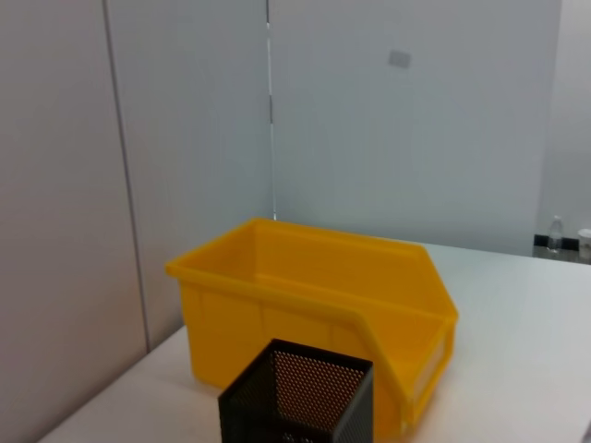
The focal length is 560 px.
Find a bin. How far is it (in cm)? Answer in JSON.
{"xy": [314, 314], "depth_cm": 41.5}
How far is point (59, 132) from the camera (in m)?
0.437
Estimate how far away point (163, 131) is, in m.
0.580
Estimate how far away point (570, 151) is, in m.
2.630
